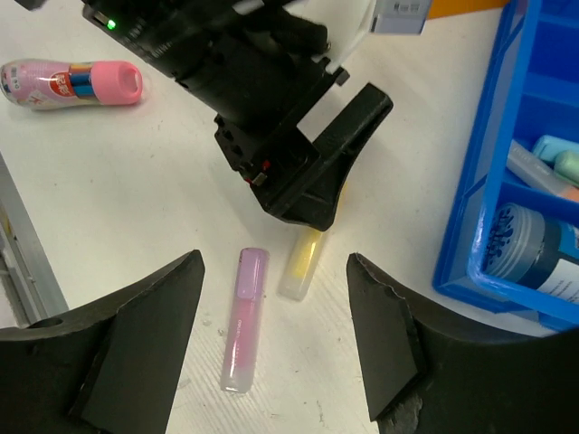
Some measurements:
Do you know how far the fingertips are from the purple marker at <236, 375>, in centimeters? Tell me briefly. Something like 17.0 centimeters.
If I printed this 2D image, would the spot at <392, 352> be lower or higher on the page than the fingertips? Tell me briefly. In the 2D image, the spot at <392, 352> appears lower than the fingertips.
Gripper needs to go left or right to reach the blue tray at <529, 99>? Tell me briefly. Right!
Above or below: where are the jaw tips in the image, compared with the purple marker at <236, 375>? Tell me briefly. In the image, the jaw tips are above the purple marker at <236, 375>.
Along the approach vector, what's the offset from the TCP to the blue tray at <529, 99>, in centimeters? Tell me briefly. That'd be 18.4 centimeters.
